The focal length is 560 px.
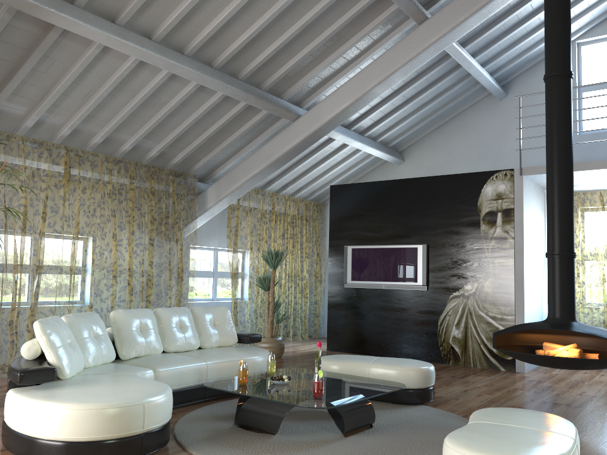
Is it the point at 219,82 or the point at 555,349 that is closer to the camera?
the point at 555,349

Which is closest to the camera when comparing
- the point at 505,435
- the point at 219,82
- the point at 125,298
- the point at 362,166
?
the point at 505,435

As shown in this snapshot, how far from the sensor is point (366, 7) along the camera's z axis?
6.23 m

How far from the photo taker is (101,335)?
449 centimetres

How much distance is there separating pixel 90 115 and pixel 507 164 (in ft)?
20.7

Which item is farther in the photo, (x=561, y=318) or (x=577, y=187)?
(x=577, y=187)

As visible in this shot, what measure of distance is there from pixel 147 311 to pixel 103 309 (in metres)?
6.64

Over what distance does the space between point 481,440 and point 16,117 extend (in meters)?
5.54

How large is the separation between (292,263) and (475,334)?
15.3 m

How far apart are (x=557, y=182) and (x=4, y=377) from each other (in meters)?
5.78

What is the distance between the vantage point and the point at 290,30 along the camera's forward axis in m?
6.19

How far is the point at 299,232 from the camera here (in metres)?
23.0

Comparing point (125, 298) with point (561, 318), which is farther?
point (125, 298)

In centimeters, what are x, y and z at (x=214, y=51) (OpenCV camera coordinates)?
(-97, -192, 609)

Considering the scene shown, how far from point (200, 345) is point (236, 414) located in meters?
1.30

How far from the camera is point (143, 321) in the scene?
492 cm

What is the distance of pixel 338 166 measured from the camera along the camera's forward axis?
9744 mm

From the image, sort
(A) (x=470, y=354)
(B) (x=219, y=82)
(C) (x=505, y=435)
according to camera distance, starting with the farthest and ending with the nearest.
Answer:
(A) (x=470, y=354) > (B) (x=219, y=82) > (C) (x=505, y=435)

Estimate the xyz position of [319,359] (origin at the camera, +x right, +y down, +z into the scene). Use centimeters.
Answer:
(13, 102, 430)

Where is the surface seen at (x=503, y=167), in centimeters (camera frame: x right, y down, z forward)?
(322, -96, 905)

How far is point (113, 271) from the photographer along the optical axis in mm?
14920

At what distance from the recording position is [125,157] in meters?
7.32

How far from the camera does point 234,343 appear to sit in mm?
5718
